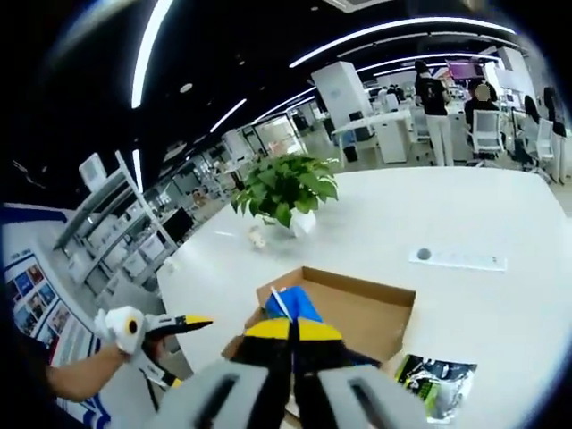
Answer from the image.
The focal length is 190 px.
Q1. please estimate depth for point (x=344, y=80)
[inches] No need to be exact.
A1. 151 inches or so.

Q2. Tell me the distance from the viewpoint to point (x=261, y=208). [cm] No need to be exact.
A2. 67 centimeters, roughly.

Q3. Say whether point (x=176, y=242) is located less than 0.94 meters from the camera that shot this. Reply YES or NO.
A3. NO.

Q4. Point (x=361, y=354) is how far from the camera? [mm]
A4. 230 millimeters or so.

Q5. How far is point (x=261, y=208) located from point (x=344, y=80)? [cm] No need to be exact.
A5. Straight line: 532 centimeters.

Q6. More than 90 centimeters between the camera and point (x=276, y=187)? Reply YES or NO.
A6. NO.

